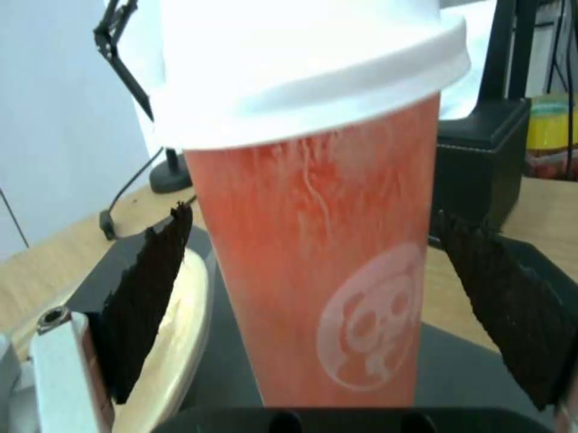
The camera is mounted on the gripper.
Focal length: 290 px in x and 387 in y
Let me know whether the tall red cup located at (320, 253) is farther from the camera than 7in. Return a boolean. false
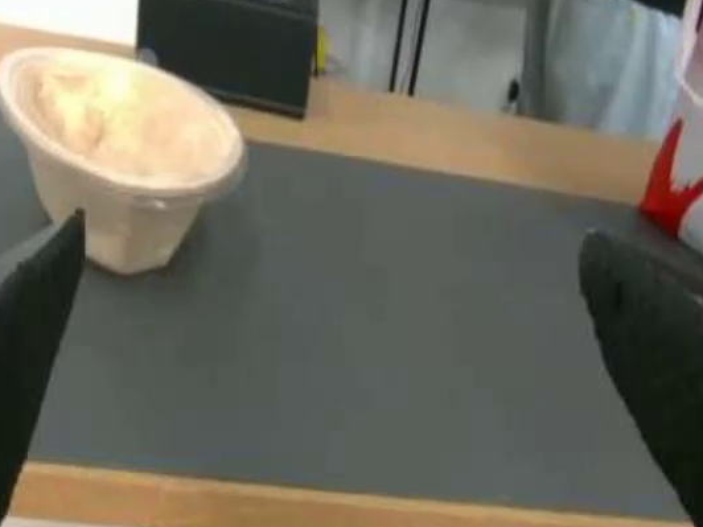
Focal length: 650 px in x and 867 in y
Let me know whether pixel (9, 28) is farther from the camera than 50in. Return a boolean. false
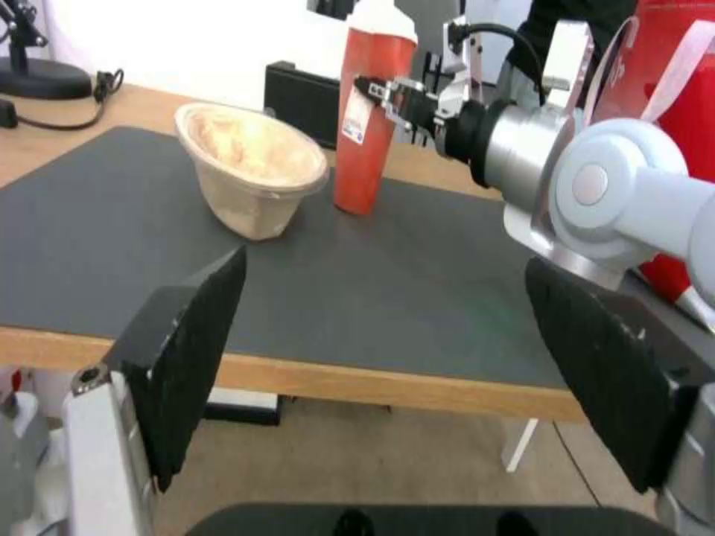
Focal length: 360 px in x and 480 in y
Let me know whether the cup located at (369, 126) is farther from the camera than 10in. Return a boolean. true
